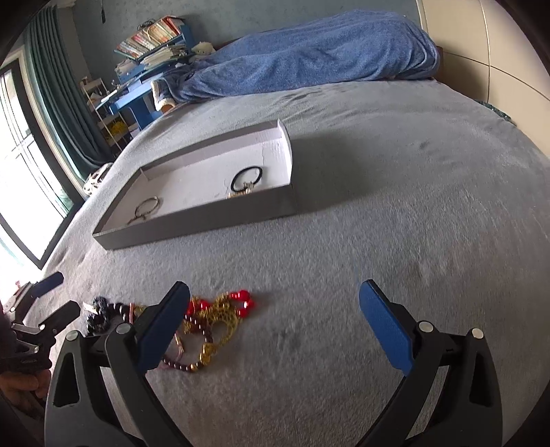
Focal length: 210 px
Tell me how far into the scene the spot at pixel (444, 222) sits, measured from the camera. -> approx. 15.4cm
Estimate the true distance between the spot at pixel (444, 222) and the spot at pixel (356, 330). -> approx. 13.6cm
Tell me the distance from the viewpoint to the spot at pixel (251, 106). -> approx. 57.3cm
